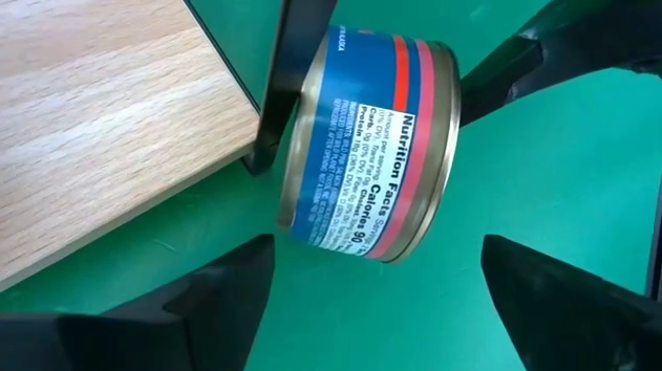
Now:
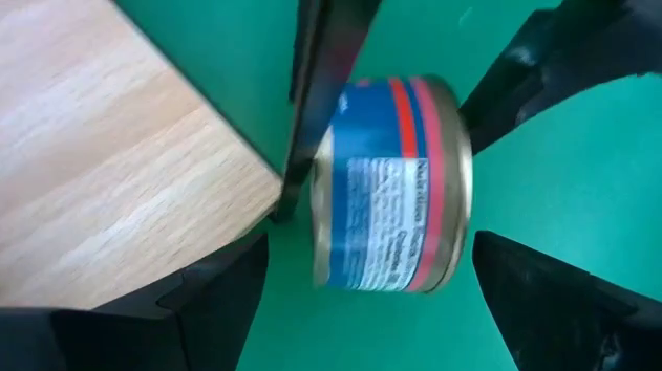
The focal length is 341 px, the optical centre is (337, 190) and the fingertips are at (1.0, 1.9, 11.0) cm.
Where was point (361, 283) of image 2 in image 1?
[325, 235]
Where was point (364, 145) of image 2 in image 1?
[354, 90]
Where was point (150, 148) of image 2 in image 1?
[131, 57]
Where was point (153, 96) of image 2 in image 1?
[144, 5]
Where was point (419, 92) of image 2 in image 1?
[421, 53]
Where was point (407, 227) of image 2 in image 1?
[382, 182]
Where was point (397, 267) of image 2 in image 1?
[364, 224]
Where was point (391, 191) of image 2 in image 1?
[373, 139]
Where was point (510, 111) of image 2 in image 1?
[505, 83]
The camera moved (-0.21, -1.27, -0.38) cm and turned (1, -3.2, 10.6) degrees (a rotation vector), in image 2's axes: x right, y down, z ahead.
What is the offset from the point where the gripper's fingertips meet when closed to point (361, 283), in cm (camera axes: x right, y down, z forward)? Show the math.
Same point in image 1: (325, 235)
Lens distortion: small
Corrected for the turn = (325, 235) rotated by (-1, 3.2, -10.6) degrees = (353, 241)
Shift in y = 241 - 283 = -42 px
Pixels from centre = 241 - 190 = 51 px
Depth = (focal length × move down - pixels from centre × move ahead) / shift = (341 × (-1.27) - 51 × (-0.38)) / (-42) = (-433.07 - (-19.38)) / (-42) = -413.69 / (-42) = 9.8 cm
Right of the camera = (x - centre x) × depth / focal length = (361 - 337) × 9.8 / 341 = 0.7 cm
Down from the camera = (y - centre y) × depth / focal length = (283 - 190) × 9.8 / 341 = 2.7 cm
From the fingertips = (right, down, depth) - fingertips = (0.7, 2.7, 9.8) - (1.0, 1.9, 11.0) = (-0.3, 0.8, -1.2) cm
Between the fingers? yes
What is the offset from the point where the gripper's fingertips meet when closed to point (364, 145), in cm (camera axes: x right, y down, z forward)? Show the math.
Same point in image 1: (354, 90)
Lens distortion: small
Corrected for the turn = (354, 90) rotated by (-1, 3.2, -10.6) degrees = (355, 93)
Shift in y = 93 - 145 = -52 px
Pixels from centre = 93 - 190 = -97 px
Depth = (focal length × move down - pixels from centre × move ahead) / shift = (341 × (-1.27) - (-97) × (-0.38)) / (-52) = (-433.07 - 36.86) / (-52) = -469.93 / (-52) = 9.0 cm
Right of the camera = (x - centre x) × depth / focal length = (364 - 337) × 9.0 / 341 = 0.7 cm
Down from the camera = (y - centre y) × depth / focal length = (145 - 190) × 9.0 / 341 = -1.2 cm
From the fingertips = (right, down, depth) - fingertips = (0.7, -1.2, 9.0) - (1.0, 1.9, 11.0) = (-0.3, -3.1, -2.0) cm
Between the fingers? no
